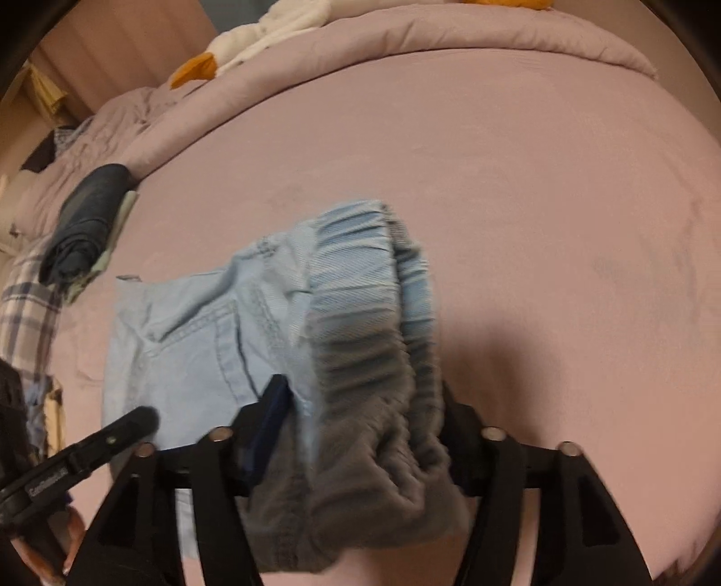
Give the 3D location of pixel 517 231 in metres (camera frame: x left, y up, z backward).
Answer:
(-0.087, 0.042, -0.132)

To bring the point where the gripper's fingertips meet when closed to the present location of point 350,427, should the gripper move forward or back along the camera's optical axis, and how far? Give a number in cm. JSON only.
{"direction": "back", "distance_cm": 4.8}

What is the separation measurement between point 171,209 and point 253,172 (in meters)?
0.136

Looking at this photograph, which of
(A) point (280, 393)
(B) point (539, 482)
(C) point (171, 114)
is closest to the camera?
(B) point (539, 482)

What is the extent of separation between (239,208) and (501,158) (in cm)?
21.3

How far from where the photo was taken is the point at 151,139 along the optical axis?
1.066ft

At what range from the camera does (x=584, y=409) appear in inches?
3.44

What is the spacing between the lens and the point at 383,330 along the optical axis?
9.1 cm

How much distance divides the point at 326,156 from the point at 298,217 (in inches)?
2.75

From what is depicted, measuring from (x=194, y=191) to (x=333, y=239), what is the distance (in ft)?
0.887

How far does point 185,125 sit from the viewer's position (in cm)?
32.3

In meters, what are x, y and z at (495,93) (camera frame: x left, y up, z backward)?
(-0.137, 0.217, -0.194)

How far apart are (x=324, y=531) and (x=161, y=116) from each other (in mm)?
663

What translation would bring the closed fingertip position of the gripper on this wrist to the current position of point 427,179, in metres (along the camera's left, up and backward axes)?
(-0.043, 0.120, -0.036)

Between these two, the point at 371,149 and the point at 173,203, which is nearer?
the point at 371,149

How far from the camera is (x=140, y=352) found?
144 mm

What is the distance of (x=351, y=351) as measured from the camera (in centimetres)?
9.0

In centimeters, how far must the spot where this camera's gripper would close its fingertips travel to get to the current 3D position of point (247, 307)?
6.8

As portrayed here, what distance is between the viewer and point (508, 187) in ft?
0.477

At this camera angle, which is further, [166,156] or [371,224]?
[166,156]

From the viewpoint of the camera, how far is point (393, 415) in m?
0.084

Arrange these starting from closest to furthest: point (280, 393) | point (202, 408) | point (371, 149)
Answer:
point (280, 393) → point (202, 408) → point (371, 149)

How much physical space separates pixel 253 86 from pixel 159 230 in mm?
264

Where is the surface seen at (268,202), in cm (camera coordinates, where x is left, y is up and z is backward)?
(7.3, 8.3, -20.3)

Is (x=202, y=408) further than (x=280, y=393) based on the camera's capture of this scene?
Yes

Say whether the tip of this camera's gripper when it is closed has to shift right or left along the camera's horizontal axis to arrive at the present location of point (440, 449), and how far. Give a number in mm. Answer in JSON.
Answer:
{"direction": "right", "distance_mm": 25}

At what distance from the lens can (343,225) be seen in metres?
0.105
